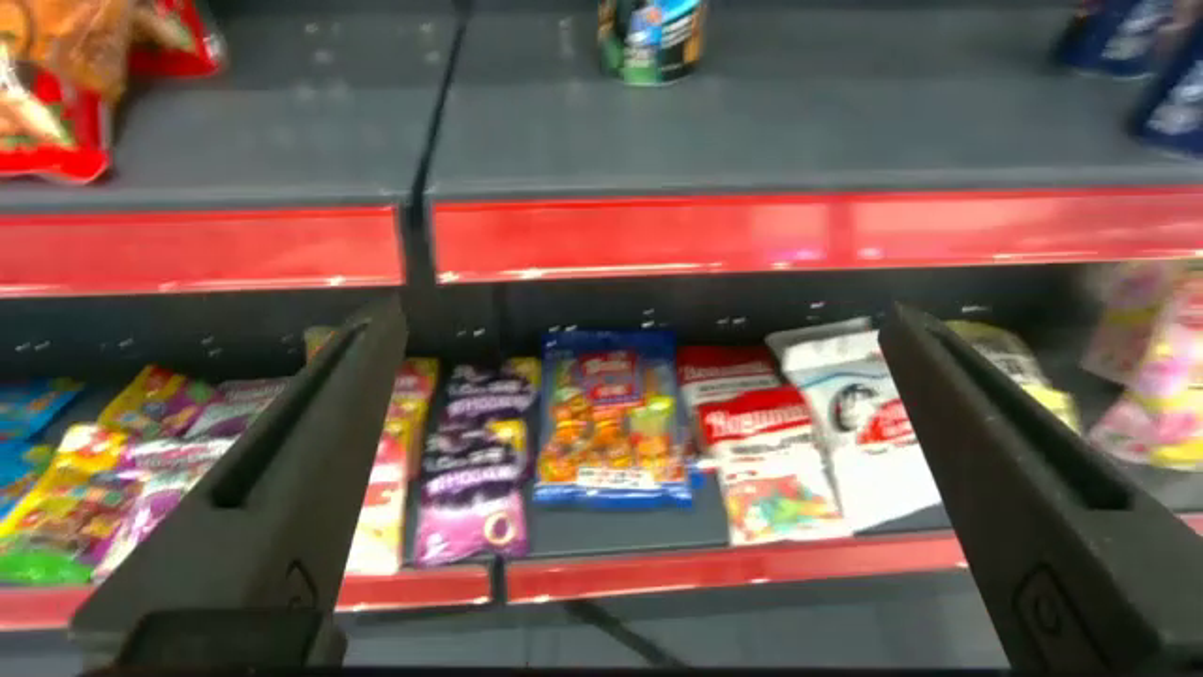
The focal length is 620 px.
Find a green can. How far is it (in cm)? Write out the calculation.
Pixel: (649, 29)
Edges: (598, 43), (702, 43)
Size in pixels = 702 − 598 = 104 px
Physical size ≈ 6.9 cm
Depth = focal length × physical size ÷ size in pixels = 620 × 6.9 ÷ 104 = 41.1 cm
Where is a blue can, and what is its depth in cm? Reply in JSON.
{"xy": [1109, 38], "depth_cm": 41.9}
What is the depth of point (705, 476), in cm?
65.9
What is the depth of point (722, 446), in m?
0.655
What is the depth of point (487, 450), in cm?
66.6
